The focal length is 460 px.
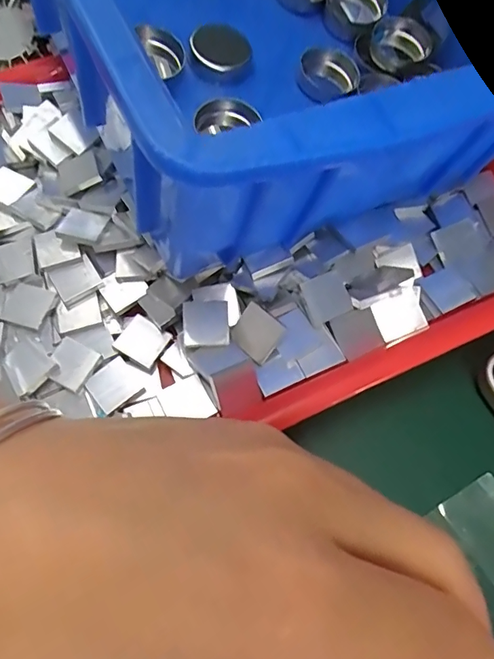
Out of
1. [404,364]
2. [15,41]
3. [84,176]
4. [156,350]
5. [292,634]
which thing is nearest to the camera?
[292,634]

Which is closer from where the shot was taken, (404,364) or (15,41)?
(404,364)

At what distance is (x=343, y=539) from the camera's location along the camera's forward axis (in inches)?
3.90

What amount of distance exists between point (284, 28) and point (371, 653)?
0.277m

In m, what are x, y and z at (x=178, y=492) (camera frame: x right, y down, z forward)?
(-0.014, 0.034, 0.097)

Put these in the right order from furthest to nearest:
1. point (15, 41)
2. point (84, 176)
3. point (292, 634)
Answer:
point (15, 41) > point (84, 176) > point (292, 634)

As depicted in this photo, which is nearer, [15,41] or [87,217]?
[87,217]

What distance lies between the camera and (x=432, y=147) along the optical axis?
18.9 cm

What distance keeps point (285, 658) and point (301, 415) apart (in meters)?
0.107

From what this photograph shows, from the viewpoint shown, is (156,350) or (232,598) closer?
(232,598)

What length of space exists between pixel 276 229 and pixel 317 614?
0.444 feet

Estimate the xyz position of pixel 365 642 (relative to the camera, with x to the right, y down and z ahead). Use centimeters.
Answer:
(2.2, 5.9, 8.7)

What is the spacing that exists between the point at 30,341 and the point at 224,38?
0.586 ft

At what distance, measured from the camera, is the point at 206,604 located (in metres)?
0.085

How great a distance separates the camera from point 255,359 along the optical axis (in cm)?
20.7

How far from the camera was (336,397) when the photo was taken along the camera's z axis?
0.624 ft

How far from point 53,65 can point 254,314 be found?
222mm

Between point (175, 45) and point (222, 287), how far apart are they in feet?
0.386

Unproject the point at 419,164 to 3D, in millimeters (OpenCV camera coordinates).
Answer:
(74, -71, 199)

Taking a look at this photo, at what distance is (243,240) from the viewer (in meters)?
0.179

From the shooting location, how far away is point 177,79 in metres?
0.220

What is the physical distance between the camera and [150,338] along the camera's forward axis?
0.221m

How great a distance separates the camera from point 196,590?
8.5cm
